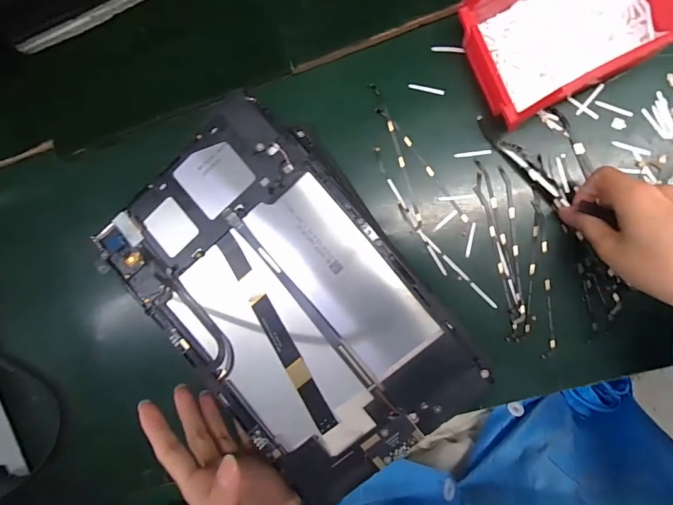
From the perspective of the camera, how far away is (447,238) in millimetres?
347

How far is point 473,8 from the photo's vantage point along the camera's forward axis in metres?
0.303

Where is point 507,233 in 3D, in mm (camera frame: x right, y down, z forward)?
(155, -16, 338)

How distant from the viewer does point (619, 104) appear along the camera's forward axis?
0.321m

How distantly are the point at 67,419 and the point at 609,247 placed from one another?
0.660 m

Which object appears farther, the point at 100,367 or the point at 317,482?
the point at 100,367

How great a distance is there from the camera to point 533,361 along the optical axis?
0.338 meters

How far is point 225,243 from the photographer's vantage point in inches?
9.77

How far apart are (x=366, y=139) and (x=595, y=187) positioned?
7.64 inches

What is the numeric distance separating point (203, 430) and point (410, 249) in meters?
0.238

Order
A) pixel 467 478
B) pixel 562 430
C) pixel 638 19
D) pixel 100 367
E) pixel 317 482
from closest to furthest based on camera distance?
pixel 317 482, pixel 638 19, pixel 467 478, pixel 562 430, pixel 100 367

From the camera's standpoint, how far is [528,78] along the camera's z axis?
0.316m

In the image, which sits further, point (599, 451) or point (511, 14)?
point (599, 451)

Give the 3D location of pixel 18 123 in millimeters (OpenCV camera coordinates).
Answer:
(-342, -138, 421)

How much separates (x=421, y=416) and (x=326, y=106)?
0.271 m

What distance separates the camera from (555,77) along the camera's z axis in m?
0.310

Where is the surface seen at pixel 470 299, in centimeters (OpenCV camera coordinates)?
(12.5, 4.4, 34.6)

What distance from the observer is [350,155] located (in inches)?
13.75

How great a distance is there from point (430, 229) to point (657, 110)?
212 mm

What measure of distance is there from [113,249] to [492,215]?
1.002ft

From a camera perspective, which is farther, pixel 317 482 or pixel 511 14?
pixel 511 14

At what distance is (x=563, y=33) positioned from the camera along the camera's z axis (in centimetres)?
30.4

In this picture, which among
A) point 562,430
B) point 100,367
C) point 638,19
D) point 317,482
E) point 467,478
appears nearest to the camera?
point 317,482
